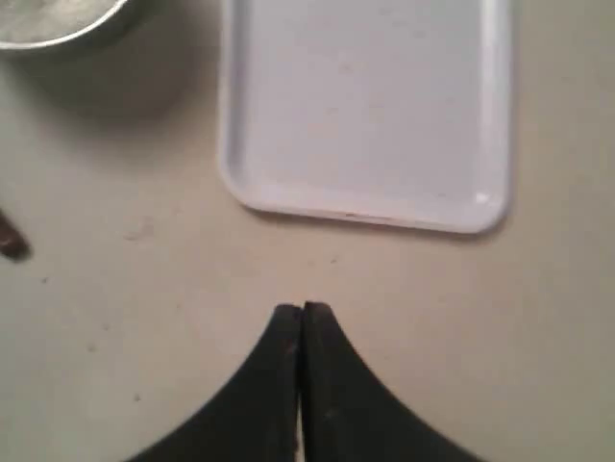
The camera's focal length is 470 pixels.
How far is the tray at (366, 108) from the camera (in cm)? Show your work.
Physical size ≈ 19.8 cm
Edge pixels: (222, 113), (509, 116)
Size in the image = √((509 - 222)² + (116 - 113)²) = 287 px
Depth = focal length × physical size / size in the image = 470 × 19.8 / 287 = 32.4 cm
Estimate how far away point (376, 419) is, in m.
0.070
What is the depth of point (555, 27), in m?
0.352
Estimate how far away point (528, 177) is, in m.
0.341
